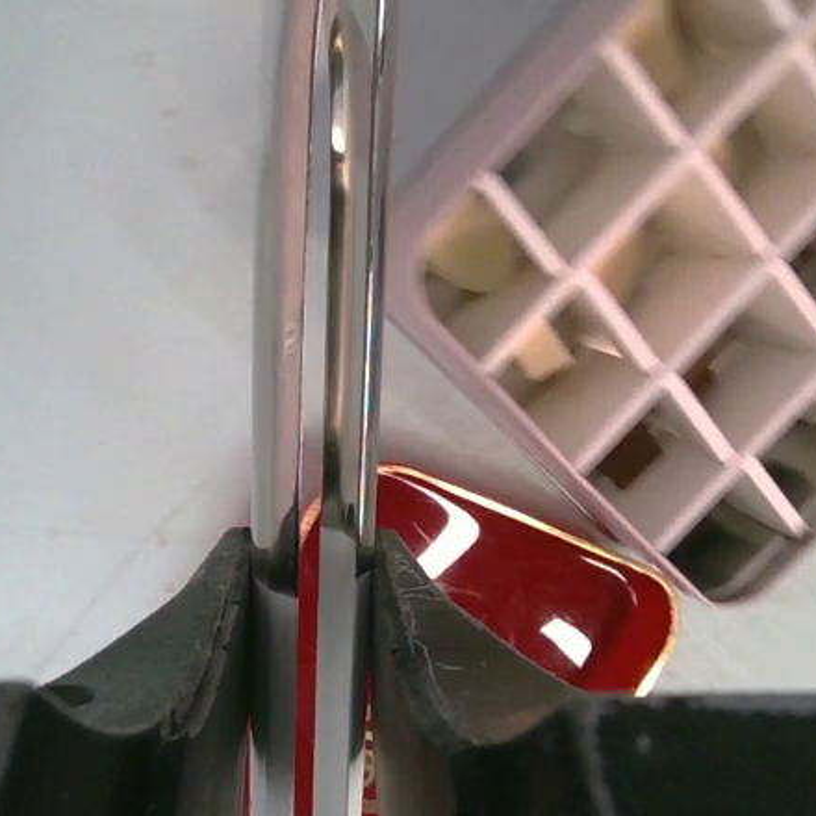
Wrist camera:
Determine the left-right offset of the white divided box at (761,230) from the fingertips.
right: 14.4 cm

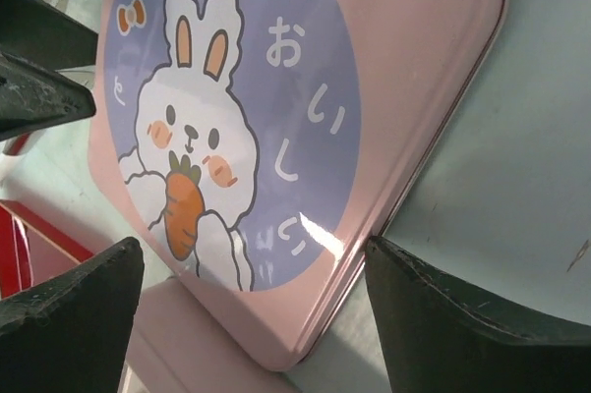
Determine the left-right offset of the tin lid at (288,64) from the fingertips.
right: 1.3 cm

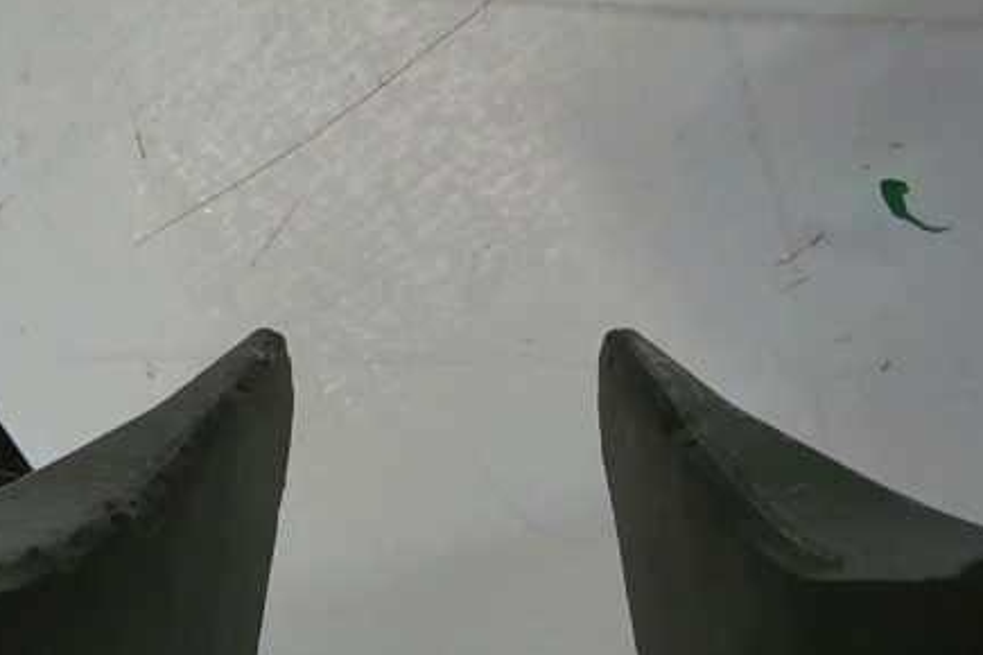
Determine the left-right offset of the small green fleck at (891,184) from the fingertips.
right: 7.4 cm

